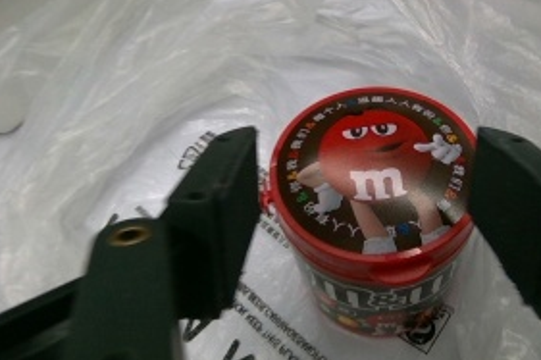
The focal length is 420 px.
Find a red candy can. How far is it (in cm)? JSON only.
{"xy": [372, 154], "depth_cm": 12.5}
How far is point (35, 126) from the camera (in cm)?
20.0
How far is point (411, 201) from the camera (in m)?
0.12
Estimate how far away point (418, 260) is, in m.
0.11
